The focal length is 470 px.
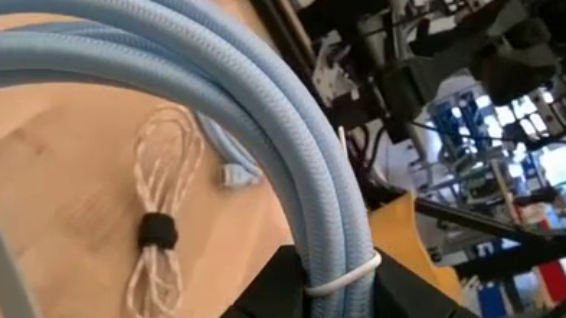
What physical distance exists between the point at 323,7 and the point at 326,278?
1.021 meters

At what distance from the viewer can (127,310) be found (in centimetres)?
26.0

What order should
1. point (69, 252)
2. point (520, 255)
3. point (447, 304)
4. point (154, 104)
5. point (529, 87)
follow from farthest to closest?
1. point (520, 255)
2. point (529, 87)
3. point (154, 104)
4. point (69, 252)
5. point (447, 304)

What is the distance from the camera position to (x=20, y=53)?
86 millimetres

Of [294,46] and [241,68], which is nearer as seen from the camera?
[241,68]

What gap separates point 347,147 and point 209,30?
2.165ft

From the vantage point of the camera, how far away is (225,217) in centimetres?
38.4

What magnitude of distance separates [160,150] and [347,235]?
276mm

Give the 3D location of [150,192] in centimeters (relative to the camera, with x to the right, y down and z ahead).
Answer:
(-9.0, 2.3, 31.5)

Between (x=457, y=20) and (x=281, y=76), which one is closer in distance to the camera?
(x=281, y=76)

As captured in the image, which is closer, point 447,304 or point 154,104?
point 447,304

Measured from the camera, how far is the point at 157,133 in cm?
35.1

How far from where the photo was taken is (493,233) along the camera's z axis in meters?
0.775

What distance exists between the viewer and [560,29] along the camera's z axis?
0.406 m

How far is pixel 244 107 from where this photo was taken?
0.296ft

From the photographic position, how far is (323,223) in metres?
0.087

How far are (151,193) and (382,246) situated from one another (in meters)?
0.426

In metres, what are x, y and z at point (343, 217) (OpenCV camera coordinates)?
(0.012, 0.011, 0.089)

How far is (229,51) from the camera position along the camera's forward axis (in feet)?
0.286

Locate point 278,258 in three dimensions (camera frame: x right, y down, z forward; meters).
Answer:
(-0.001, 0.021, 0.098)

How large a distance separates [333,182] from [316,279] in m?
0.019

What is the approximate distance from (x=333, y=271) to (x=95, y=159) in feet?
0.770

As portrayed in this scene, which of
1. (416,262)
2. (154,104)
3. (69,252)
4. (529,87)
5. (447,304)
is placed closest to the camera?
(447,304)
